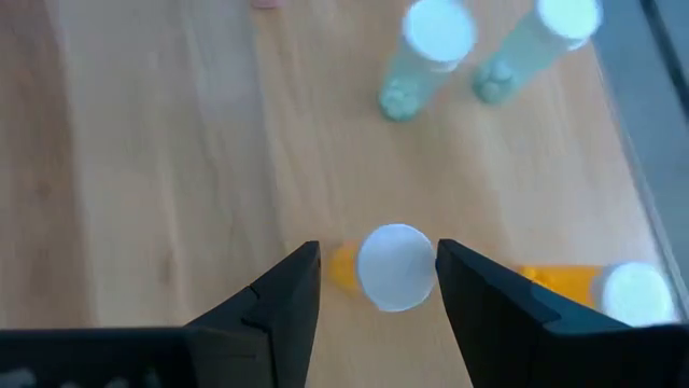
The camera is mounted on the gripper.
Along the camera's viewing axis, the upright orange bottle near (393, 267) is 4.1 in out.
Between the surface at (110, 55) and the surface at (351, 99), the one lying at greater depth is the surface at (110, 55).
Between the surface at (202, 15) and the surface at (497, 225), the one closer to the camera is the surface at (497, 225).
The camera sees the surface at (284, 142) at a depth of 6.7 in.
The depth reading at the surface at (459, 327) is 3.5 in.
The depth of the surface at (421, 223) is 6.8 in.
